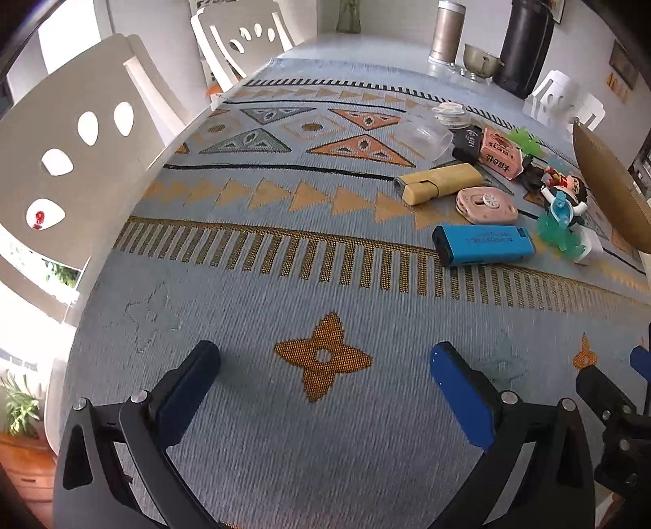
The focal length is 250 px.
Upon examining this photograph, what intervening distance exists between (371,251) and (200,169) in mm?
148

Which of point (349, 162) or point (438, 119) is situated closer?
point (349, 162)

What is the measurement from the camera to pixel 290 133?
0.194 m

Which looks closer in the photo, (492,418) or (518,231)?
(492,418)

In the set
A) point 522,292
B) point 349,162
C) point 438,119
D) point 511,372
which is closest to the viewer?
point 511,372

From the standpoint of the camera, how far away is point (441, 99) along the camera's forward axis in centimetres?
25.3

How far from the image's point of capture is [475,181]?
0.156 meters

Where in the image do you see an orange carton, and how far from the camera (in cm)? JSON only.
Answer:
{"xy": [498, 152], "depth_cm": 16.6}

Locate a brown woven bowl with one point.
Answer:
(606,183)

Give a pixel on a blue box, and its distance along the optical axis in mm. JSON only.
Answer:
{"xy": [483, 245], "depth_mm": 125}

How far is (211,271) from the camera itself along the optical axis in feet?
0.425

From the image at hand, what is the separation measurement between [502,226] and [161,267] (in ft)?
0.719

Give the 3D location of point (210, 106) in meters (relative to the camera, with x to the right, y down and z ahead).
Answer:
(-0.138, -0.203, 0.235)

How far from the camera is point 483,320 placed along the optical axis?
0.379ft

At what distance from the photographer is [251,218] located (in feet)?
0.482

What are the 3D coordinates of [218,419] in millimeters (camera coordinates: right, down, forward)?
(-48, 68, 93)

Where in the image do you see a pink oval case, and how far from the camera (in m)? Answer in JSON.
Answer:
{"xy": [486, 204], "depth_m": 0.144}

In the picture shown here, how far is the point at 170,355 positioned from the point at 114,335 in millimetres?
47

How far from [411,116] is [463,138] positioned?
64mm

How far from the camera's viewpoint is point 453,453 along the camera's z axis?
0.084 metres

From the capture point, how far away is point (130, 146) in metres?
0.232
